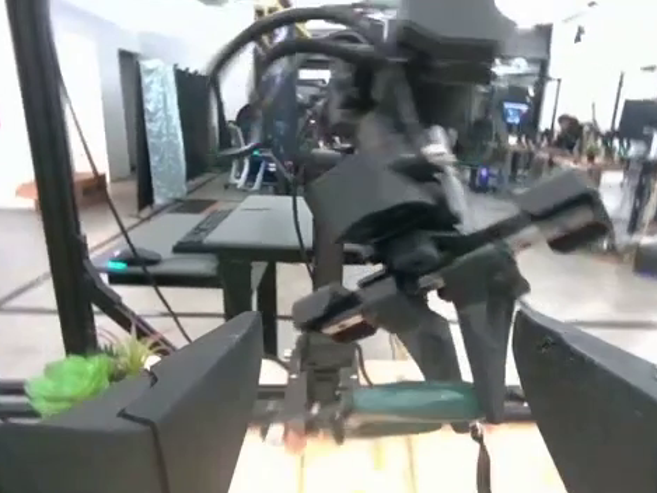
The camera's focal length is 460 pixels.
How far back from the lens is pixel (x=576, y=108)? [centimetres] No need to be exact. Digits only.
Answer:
511
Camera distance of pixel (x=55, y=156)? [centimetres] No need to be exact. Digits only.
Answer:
60
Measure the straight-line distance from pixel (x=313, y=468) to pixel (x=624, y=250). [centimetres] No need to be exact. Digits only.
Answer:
432
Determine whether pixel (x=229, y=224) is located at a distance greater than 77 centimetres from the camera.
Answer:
Yes
